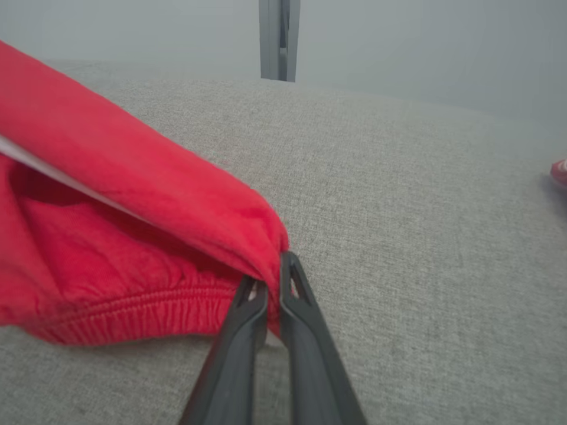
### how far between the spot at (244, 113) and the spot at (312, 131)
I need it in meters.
About 0.06 metres.

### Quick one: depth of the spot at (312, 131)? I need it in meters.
About 0.23 metres.

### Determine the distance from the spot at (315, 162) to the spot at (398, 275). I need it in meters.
About 0.09 metres.

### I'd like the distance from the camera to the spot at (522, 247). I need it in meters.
About 0.15 metres.

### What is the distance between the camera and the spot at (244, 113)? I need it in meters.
About 0.25 metres.

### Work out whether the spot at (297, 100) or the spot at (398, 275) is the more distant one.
The spot at (297, 100).

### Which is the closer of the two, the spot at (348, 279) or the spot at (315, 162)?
The spot at (348, 279).

